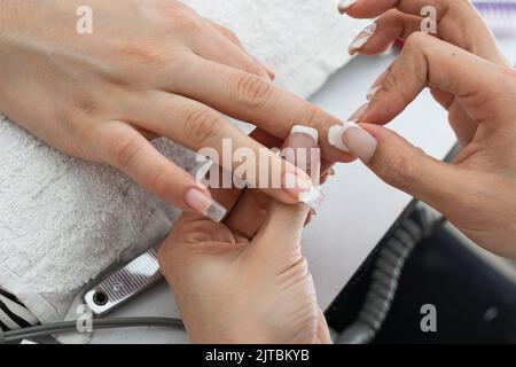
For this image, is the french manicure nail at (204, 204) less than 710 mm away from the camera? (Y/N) Y
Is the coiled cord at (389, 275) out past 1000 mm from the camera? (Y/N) N
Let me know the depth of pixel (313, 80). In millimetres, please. about 421 mm
